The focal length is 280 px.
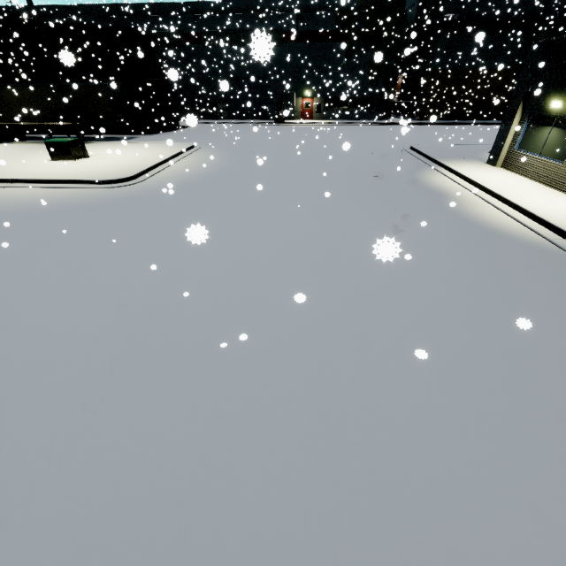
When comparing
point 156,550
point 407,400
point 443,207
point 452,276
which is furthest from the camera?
point 443,207

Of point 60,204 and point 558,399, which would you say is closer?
point 558,399

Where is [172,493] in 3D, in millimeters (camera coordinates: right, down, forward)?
(-1194, 2260, 3045)

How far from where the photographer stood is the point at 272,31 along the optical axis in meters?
31.0

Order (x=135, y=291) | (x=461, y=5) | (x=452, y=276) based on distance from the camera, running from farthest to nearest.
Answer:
(x=461, y=5), (x=452, y=276), (x=135, y=291)

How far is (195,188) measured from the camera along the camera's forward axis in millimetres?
12359

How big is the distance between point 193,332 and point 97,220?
6.97m

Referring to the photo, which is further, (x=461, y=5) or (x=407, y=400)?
(x=461, y=5)

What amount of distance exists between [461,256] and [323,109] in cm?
3430

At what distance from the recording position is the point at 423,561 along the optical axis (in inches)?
102

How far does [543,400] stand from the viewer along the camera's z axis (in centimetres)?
393

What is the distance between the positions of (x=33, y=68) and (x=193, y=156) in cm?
2093

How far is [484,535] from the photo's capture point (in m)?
2.74

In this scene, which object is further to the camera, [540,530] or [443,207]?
[443,207]

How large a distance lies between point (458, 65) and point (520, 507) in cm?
4289

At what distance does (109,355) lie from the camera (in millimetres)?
4629

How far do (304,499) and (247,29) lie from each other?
4126 centimetres

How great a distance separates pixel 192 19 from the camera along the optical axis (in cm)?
3062

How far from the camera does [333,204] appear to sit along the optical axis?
416 inches

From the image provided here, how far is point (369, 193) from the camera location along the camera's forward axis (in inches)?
462

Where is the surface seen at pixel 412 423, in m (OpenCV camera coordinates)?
(1.68, 1.82, 3.67)

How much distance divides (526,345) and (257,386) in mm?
4553

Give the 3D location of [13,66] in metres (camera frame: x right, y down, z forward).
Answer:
(-24.03, -19.29, 25.25)
